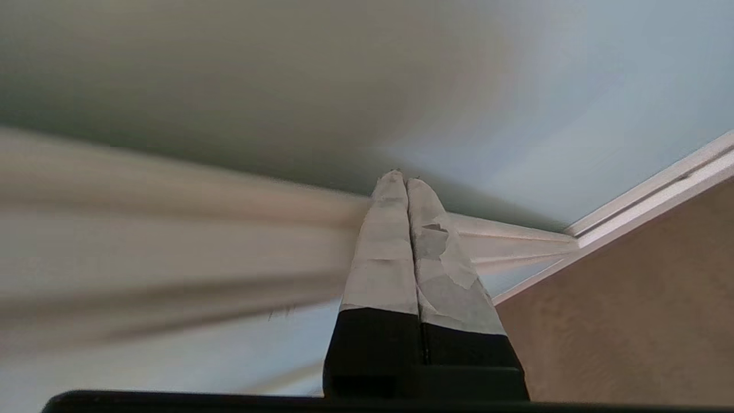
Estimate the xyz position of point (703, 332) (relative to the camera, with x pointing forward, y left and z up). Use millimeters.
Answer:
(629, -575, -212)

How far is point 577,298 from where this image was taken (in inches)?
28.52

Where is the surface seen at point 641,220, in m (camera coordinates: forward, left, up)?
(0.657, -0.490, -0.021)

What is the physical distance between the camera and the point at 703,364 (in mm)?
625

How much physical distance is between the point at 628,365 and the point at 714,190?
34.5 cm

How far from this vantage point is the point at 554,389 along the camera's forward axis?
28.60 inches

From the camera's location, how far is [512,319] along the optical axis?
78.1cm

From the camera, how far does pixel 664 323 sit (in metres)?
0.654

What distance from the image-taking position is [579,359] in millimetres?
711

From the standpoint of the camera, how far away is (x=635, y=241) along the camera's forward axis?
26.95 inches

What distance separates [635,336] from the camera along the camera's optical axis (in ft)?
2.205

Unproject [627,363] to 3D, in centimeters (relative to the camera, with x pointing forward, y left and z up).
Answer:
(67.3, -47.6, -28.5)

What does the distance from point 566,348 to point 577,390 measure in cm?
7.8

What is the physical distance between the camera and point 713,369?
619 millimetres

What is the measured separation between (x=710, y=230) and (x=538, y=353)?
0.375 metres
